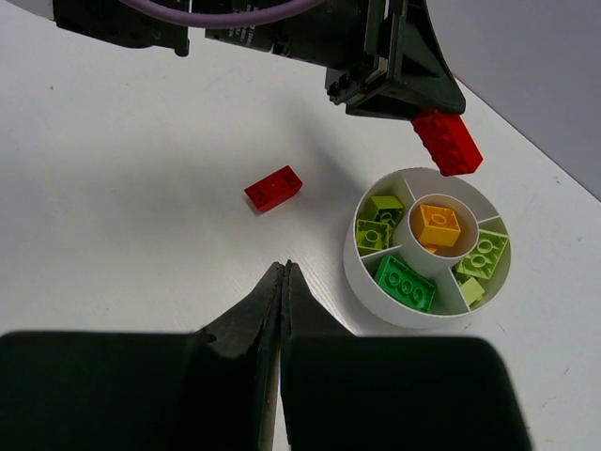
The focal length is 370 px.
(1) Estimate the camera's range to the loose red brick at 272,188.
A. 1287 millimeters
B. 435 millimeters
C. 748 millimeters
D. 252 millimeters
Solution: B.
(2) Estimate the camera's range to the spot at pixel 86,196.
A. 440 millimeters
B. 654 millimeters
C. 296 millimeters
Solution: A.
(3) Estimate the camera's range to the spot at pixel 296,33.
A. 252 millimeters
B. 143 millimeters
C. 442 millimeters
Solution: A.
(4) Estimate the camera's range to the spot at pixel 331,269.
A. 295 millimeters
B. 147 millimeters
C. 418 millimeters
D. 208 millimeters
Solution: C.
(5) Estimate the camera's range to the spot at pixel 354,134.
A. 1295 millimeters
B. 802 millimeters
C. 497 millimeters
Solution: C.
(6) Estimate the camera's range to the spot at pixel 546,410.
A. 3156 millimeters
B. 369 millimeters
C. 754 millimeters
D. 1543 millimeters
Solution: B.
